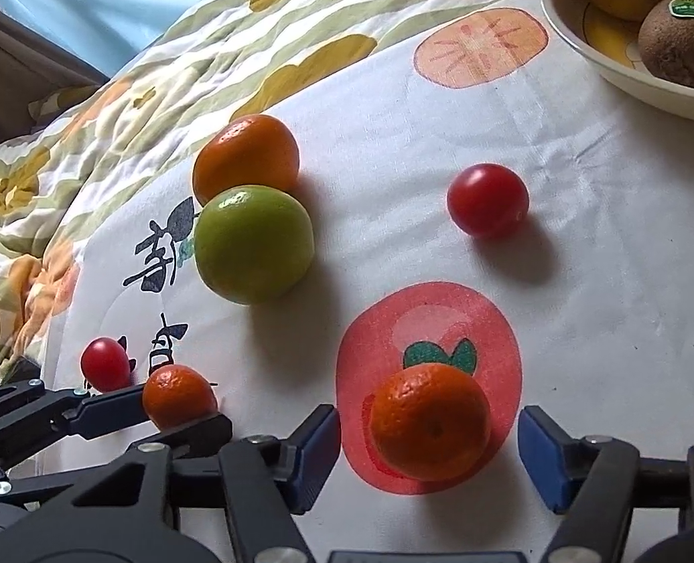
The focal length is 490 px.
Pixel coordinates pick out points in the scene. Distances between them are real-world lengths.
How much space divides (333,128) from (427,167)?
0.263 feet

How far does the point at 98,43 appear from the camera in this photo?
140.7 centimetres

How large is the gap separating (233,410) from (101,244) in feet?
0.754

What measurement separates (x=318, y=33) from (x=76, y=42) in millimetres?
1149

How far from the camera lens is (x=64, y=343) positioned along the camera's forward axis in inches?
12.99

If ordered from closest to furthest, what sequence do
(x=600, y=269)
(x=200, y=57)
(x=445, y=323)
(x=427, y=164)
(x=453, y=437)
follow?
(x=453, y=437) < (x=600, y=269) < (x=445, y=323) < (x=427, y=164) < (x=200, y=57)

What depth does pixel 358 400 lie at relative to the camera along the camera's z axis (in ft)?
0.652

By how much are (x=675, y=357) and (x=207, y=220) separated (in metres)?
0.201

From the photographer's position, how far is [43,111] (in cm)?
142.7

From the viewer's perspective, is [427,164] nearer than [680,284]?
No

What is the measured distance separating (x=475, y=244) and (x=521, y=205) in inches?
1.10

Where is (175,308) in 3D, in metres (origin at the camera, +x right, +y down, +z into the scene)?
(-0.103, 0.015, 0.286)

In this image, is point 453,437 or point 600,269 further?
point 600,269

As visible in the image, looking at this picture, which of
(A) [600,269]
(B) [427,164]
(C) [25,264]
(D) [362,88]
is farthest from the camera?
(C) [25,264]

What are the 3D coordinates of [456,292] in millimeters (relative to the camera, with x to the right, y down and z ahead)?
(45, 5, 201)

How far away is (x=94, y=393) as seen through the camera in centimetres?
29.0

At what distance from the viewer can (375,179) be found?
0.840 ft

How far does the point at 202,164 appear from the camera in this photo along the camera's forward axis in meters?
0.259

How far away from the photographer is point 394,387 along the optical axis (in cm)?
15.7

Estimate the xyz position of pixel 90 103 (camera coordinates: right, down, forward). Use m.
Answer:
(-0.739, -0.495, 1.211)

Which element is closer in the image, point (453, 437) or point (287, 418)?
point (453, 437)

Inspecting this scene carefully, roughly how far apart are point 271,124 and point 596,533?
247 millimetres

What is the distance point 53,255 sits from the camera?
89.2 cm
